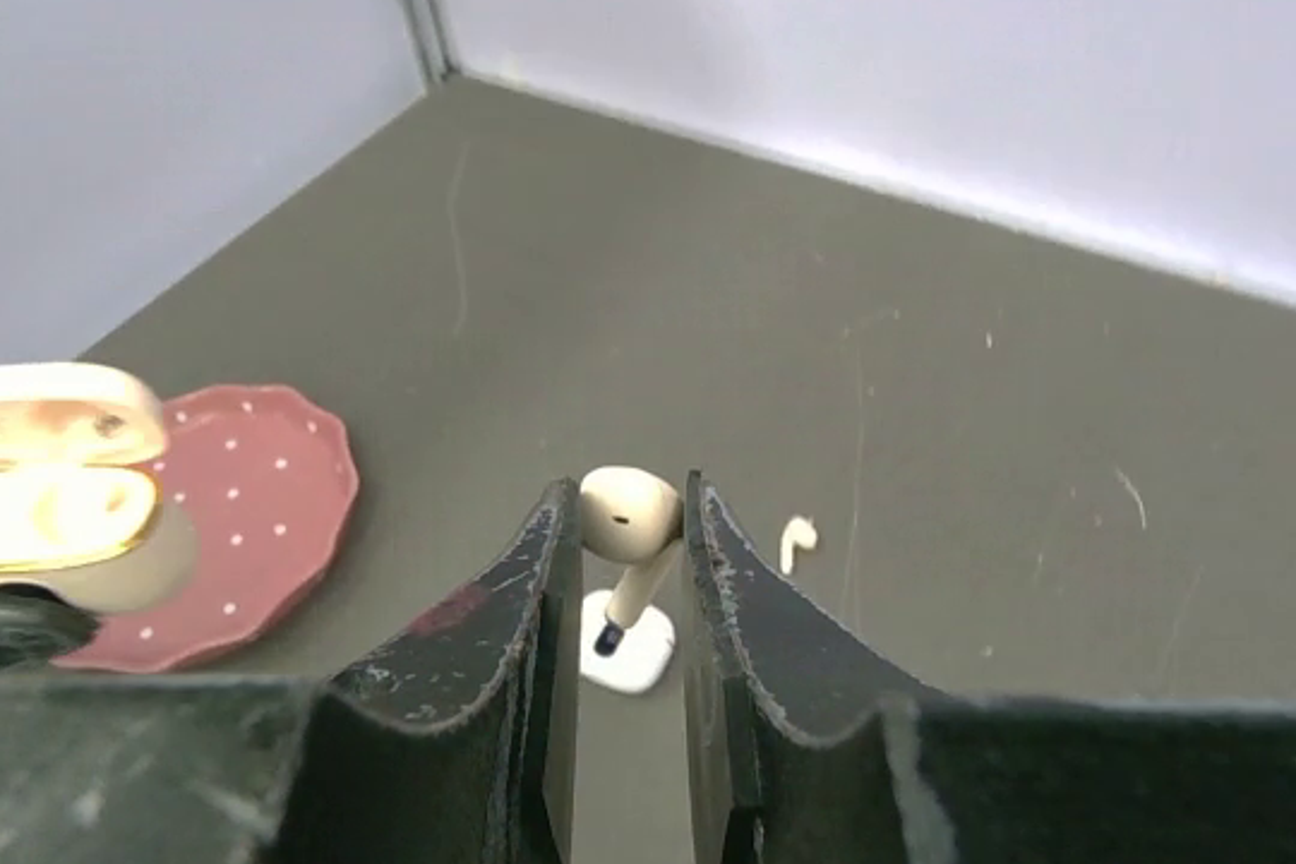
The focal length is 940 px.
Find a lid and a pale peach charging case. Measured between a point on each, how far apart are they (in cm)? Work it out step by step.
Lid: pixel (20, 414), depth ~ 18.3 cm
Pale peach charging case: pixel (51, 512), depth ~ 18.1 cm
Difference across the image ~ 2.0 cm
Depth difference = 18.3 - 18.1 = 0.2 cm
Distance = sqrt(difference across the image**2 + depth difference**2) = sqrt(2.0**2 + 0.2**2) = 2.0 cm
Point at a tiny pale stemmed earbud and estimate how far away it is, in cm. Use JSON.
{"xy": [632, 510], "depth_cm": 14.7}
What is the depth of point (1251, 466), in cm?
52.8
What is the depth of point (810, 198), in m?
0.73
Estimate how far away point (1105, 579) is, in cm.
48.7
